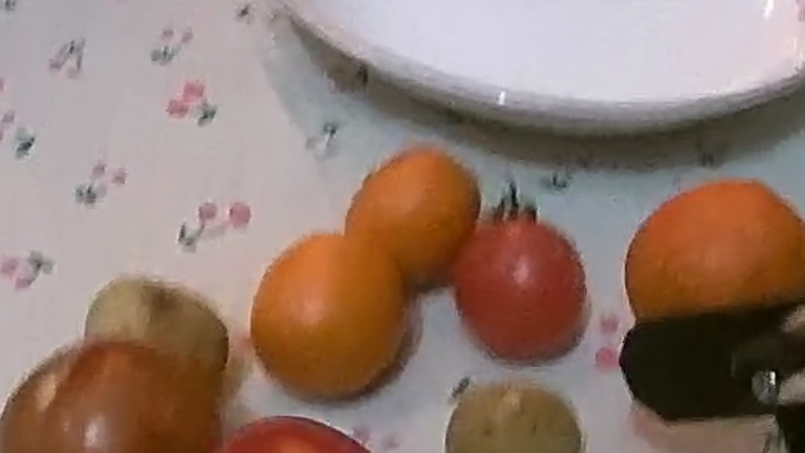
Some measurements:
### Held up as a printed transparency and seen from its printed side, which side of the large dark tomato at x=97, y=432 would the small red tomato at x=520, y=284 be on, right or left?
right

### Scanning the image from left to right, is the large dark tomato at x=97, y=432 passed before the small red tomato at x=520, y=284?
yes

